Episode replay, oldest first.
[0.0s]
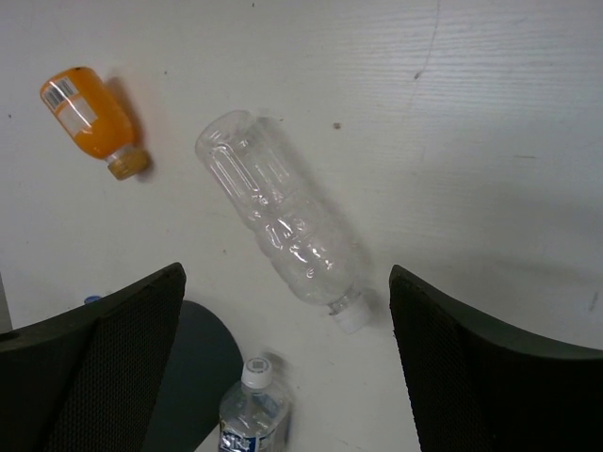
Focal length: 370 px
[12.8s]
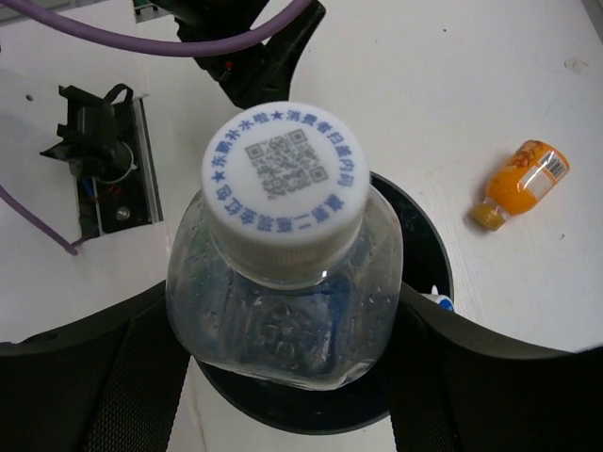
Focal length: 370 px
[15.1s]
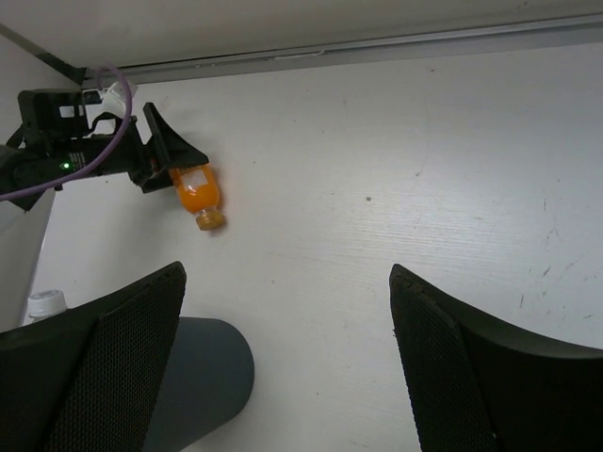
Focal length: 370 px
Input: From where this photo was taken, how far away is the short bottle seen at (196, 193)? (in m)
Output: 0.582 metres
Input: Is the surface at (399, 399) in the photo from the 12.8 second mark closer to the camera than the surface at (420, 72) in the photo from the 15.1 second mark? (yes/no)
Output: yes
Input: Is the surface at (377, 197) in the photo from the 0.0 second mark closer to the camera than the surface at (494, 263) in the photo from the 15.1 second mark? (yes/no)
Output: yes
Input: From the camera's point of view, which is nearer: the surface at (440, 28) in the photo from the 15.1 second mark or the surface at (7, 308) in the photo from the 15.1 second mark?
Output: the surface at (440, 28) in the photo from the 15.1 second mark
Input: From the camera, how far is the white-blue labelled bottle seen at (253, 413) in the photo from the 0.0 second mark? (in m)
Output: 0.382 metres
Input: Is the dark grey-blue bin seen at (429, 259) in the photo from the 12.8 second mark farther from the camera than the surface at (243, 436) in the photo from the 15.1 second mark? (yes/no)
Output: no
